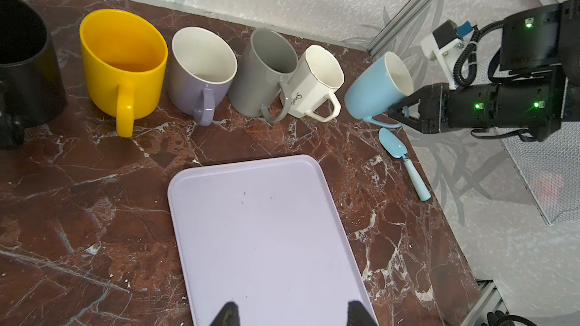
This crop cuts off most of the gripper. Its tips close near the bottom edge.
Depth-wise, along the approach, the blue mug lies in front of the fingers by 39.2 centimeters.
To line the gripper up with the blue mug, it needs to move 14.1 centimeters to the right.
